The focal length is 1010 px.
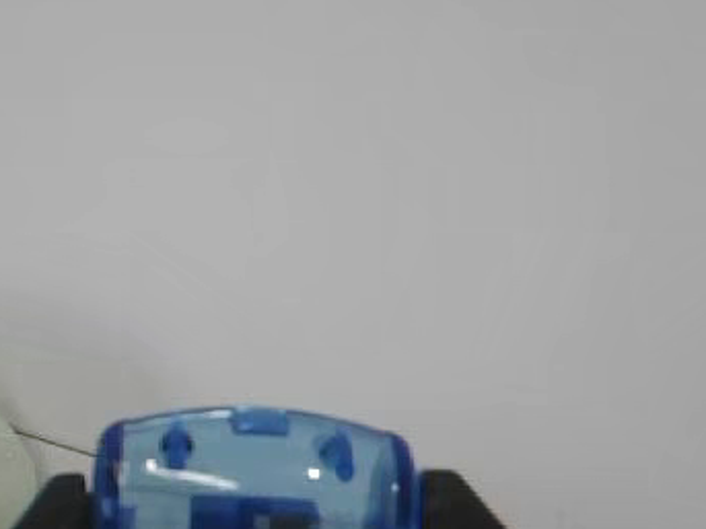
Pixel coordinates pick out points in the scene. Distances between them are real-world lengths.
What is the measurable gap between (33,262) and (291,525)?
383 millimetres

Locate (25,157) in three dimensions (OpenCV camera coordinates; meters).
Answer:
(-0.173, -0.057, 0.525)

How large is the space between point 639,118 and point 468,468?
0.243 m

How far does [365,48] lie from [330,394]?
26.7 centimetres

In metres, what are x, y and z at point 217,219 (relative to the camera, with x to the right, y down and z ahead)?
(-0.065, -0.022, 0.482)

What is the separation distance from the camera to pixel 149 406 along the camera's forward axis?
0.395m

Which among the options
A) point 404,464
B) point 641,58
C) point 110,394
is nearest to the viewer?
point 404,464

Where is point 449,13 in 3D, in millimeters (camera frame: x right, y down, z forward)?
(57, -151, 621)

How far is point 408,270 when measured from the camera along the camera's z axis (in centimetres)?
45.2

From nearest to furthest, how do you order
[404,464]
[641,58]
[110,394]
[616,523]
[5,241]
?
[404,464] < [616,523] < [110,394] < [5,241] < [641,58]

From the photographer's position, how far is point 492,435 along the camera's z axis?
38.3cm

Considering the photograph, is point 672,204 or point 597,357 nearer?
point 597,357

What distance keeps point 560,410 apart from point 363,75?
0.834 ft

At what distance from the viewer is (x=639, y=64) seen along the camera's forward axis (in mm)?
570

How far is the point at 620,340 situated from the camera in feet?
1.371

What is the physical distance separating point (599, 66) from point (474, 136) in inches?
3.76

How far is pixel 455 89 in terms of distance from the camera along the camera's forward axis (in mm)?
560

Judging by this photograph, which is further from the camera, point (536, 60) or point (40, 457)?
point (536, 60)

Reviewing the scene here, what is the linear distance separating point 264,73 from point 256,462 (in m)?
0.489

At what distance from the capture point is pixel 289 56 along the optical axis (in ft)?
1.943

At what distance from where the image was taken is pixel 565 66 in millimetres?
573

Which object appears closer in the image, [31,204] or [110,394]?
[110,394]

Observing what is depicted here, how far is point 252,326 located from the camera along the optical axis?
0.427 m
